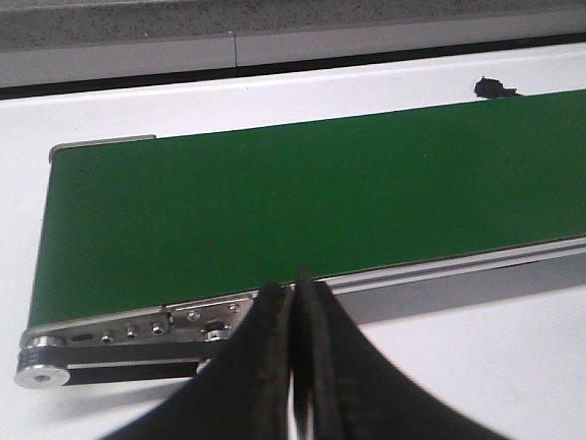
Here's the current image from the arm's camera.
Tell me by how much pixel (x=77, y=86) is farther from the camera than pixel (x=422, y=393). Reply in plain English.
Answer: The additional distance from the camera to pixel (x=77, y=86), beyond pixel (x=422, y=393), is 45.9 cm.
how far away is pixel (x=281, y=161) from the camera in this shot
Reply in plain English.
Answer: Measured from the camera, pixel (x=281, y=161) is 37.8 cm away.
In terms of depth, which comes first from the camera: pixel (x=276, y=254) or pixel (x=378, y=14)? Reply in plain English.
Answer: Of pixel (x=378, y=14) and pixel (x=276, y=254), the one nearer the lens is pixel (x=276, y=254).
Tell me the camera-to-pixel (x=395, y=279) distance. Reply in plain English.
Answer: Measured from the camera, pixel (x=395, y=279) is 32.7 cm away.
